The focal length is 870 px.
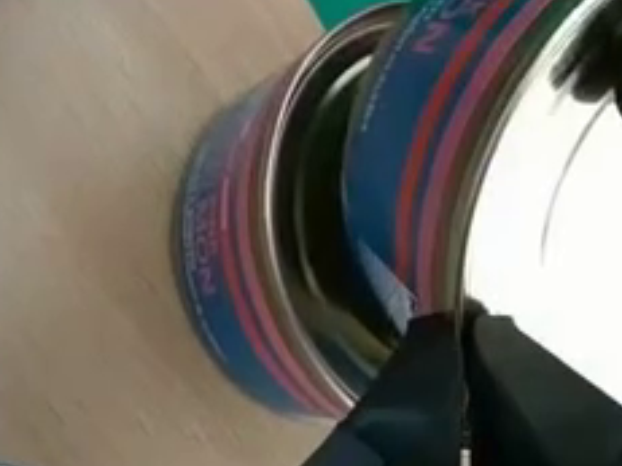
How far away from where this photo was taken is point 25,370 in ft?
0.513

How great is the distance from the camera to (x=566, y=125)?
10.5 centimetres

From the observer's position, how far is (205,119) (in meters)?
0.180

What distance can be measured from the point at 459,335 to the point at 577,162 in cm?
2.8

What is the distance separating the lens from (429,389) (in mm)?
81

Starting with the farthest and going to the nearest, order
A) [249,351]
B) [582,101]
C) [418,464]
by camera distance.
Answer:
[249,351], [582,101], [418,464]

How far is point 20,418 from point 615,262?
0.104 metres

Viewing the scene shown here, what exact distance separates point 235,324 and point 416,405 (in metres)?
0.085

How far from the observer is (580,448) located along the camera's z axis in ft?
0.226

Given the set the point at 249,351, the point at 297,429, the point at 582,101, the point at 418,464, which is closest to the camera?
the point at 418,464

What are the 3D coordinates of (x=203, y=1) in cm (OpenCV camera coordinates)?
(-2.2, -4.8, 18.2)

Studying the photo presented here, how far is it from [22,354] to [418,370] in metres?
0.093

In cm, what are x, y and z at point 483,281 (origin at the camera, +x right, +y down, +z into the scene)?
(2.1, 0.6, 10.5)

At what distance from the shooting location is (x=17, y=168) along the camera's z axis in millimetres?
158

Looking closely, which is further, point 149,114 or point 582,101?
point 149,114

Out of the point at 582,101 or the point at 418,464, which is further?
the point at 582,101

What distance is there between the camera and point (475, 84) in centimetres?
10.5

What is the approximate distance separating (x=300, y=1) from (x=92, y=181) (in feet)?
0.213

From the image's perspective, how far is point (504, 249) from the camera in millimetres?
106

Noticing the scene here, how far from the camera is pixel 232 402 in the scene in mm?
178

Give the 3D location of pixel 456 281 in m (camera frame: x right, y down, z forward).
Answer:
(0.017, 0.006, 0.104)

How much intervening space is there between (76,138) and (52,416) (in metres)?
0.050
